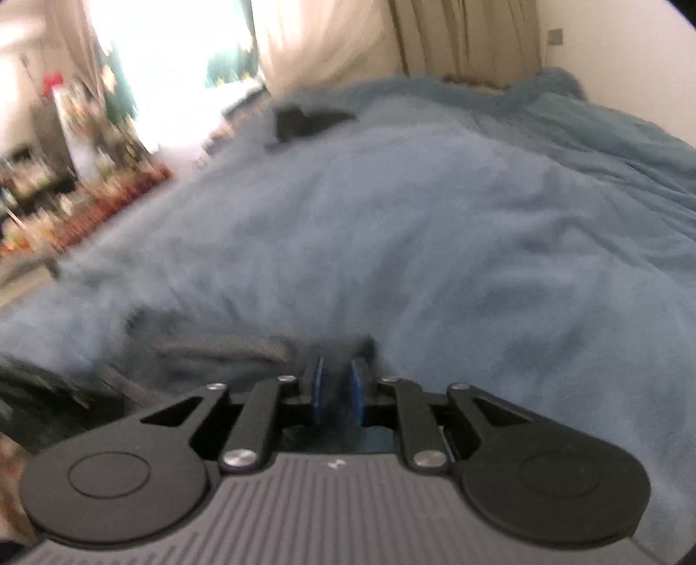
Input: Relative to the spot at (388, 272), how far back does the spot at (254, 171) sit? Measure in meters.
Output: 0.496 metres
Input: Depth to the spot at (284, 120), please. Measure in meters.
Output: 1.099 metres
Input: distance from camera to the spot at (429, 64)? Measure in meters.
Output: 1.368 metres
